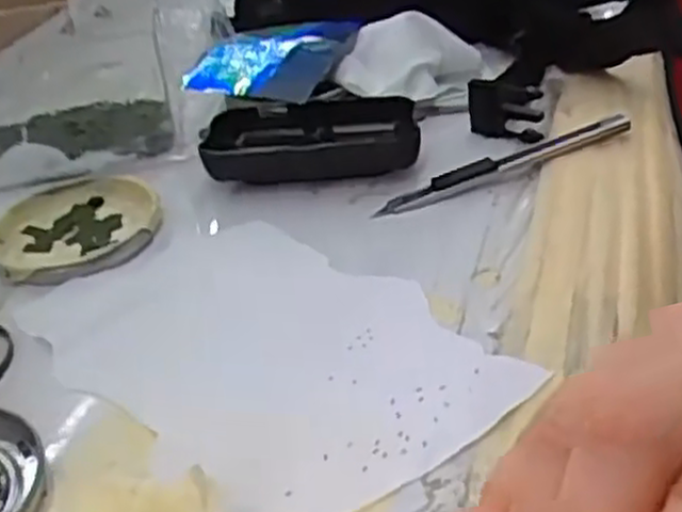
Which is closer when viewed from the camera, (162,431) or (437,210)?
(162,431)

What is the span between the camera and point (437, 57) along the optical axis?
1.658 feet

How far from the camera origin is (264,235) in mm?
397

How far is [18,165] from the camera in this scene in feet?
1.511

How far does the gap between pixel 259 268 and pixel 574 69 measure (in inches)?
9.62

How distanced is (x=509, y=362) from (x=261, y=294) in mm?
113

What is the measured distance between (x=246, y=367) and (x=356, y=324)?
0.046 meters

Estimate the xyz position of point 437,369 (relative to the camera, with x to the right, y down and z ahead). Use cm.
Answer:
(3.5, 4.1, 30.5)

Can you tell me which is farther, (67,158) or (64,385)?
(67,158)

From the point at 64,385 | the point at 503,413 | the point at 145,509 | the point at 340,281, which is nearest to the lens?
the point at 145,509

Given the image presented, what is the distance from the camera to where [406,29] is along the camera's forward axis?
51.3cm

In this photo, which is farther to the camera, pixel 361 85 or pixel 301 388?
pixel 361 85

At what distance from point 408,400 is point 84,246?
19.1 cm

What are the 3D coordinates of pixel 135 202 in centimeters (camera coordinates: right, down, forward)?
(-10.5, -2.7, 43.4)

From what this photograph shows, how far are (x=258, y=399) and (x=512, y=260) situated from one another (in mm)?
123

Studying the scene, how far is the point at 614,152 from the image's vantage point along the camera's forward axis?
413 millimetres

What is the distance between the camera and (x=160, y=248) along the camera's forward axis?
401 mm

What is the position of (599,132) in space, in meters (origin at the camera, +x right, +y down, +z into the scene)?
(0.128, -0.061, 0.417)

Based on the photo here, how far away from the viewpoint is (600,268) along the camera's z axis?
1.095 ft

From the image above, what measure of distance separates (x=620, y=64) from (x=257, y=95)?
21.4cm

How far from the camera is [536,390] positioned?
0.289 m

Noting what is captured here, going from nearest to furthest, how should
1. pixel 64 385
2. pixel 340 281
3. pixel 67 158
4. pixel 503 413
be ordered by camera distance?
pixel 503 413 → pixel 64 385 → pixel 340 281 → pixel 67 158

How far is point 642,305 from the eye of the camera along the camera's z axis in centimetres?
31.8
